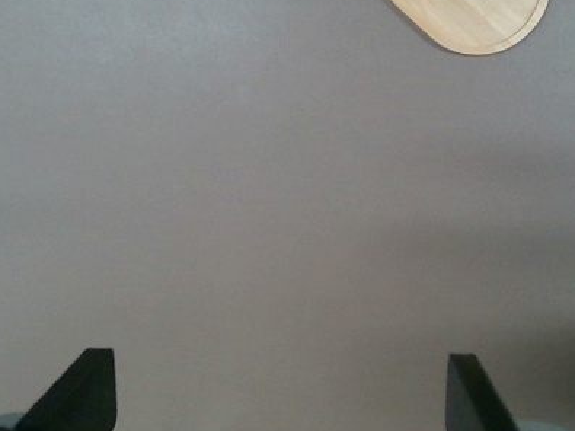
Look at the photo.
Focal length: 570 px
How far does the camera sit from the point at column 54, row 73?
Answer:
approximately 23.0 inches
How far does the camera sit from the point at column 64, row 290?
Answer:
approximately 25.4 inches
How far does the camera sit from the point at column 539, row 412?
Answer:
approximately 24.7 inches
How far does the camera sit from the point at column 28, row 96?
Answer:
approximately 23.4 inches
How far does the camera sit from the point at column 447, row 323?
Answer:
approximately 24.1 inches
